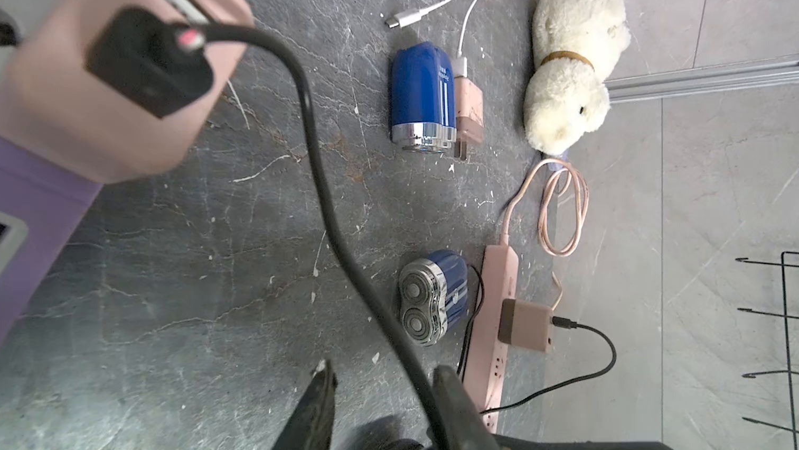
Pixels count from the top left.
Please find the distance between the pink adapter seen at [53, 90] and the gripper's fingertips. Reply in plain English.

Around 9.1 cm to the pink adapter seen at [53, 90].

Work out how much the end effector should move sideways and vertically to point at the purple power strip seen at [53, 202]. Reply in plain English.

8.0 cm to the left and 4.7 cm up, roughly.

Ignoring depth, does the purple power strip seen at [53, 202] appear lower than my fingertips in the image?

No.

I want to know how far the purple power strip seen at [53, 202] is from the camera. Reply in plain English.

It's 8.6 cm away.

